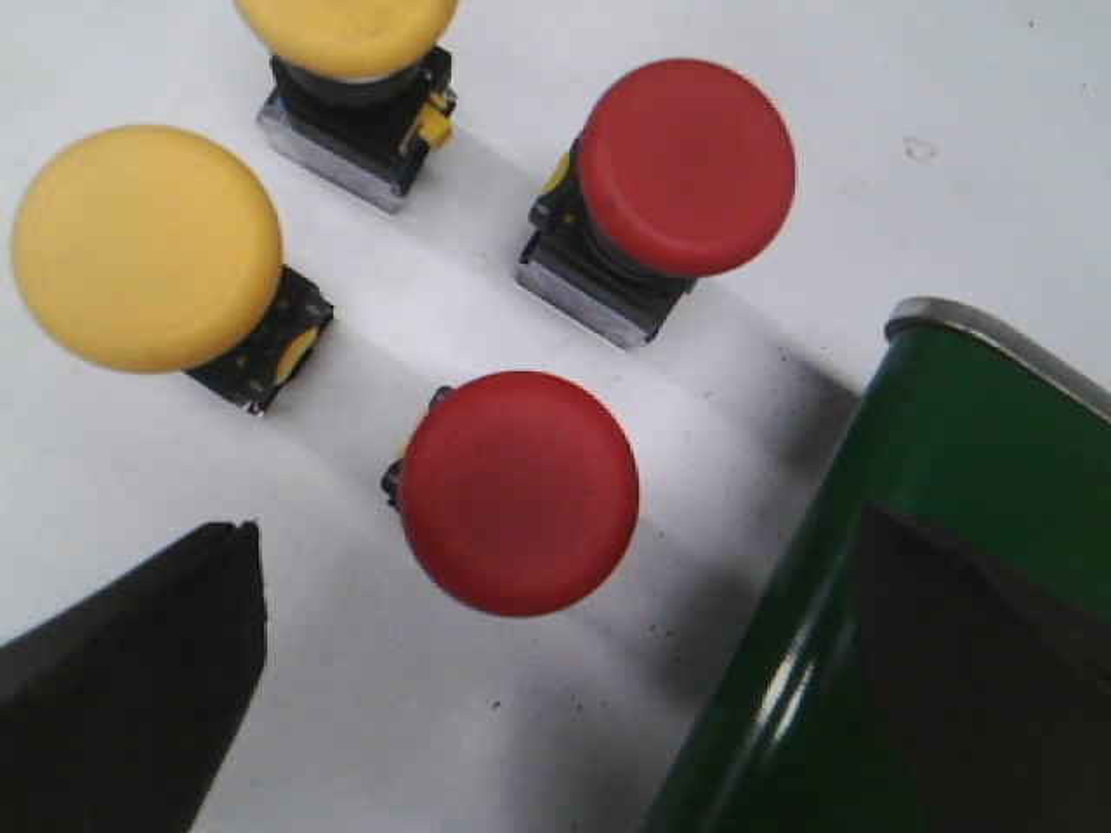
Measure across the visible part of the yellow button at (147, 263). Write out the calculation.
Actual size ≈ 3.8 cm
Opposite edges: (147, 125), (147, 372)
Size in the image = 372 - 125 = 247 px
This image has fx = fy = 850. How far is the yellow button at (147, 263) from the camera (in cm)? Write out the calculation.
Depth = focal length × actual size / size in the image = 850 × 3.8 / 247 = 13.1 cm
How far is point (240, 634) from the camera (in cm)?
9.3
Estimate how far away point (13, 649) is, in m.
0.069
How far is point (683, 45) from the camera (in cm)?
23.2
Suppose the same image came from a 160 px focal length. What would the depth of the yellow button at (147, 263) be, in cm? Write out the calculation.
Depth = focal length × actual size / size in the image = 160 × 3.8 / 247 = 2.5 cm
